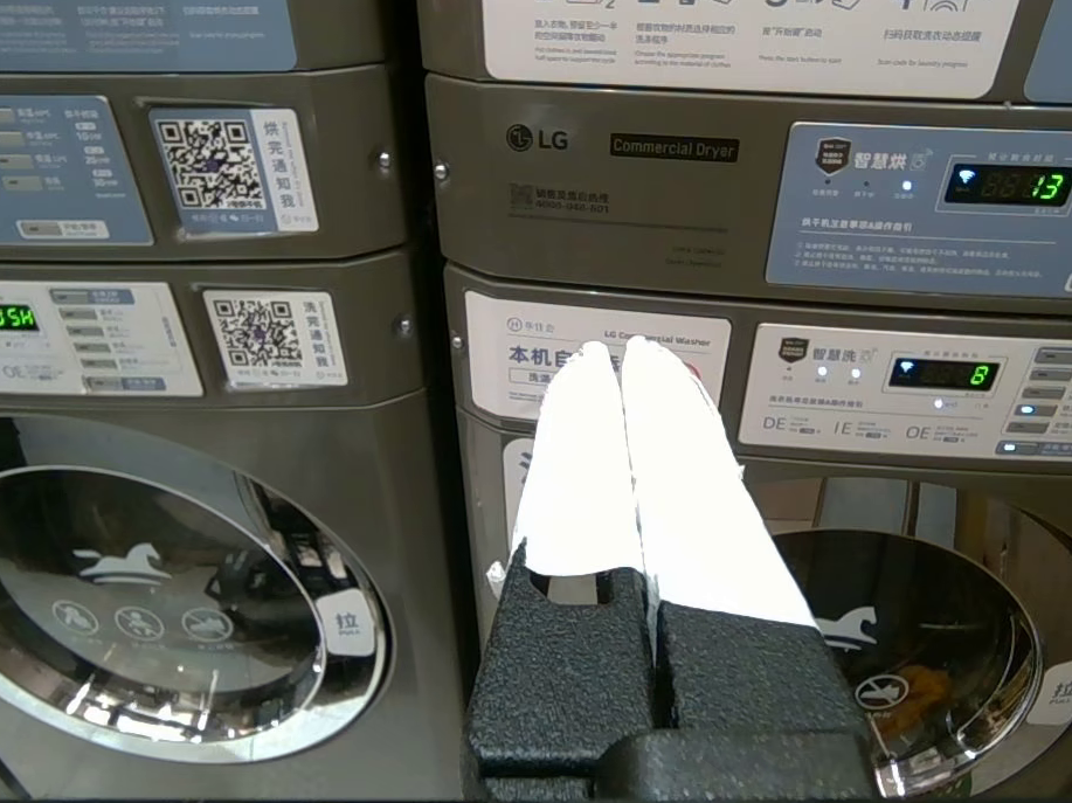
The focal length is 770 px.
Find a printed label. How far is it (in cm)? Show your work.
Pixel: (883, 36)
Edge pixels: (484, 36), (1007, 36)
Size in pixels = 1007 - 484 = 523 px
Actual size ≈ 28.6 cm
Distance from the camera = focal length × actual size / size in pixels = 770 × 28.6 / 523 = 42.1 cm
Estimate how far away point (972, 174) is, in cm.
44.8
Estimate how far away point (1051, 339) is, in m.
0.511
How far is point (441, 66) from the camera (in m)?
0.475
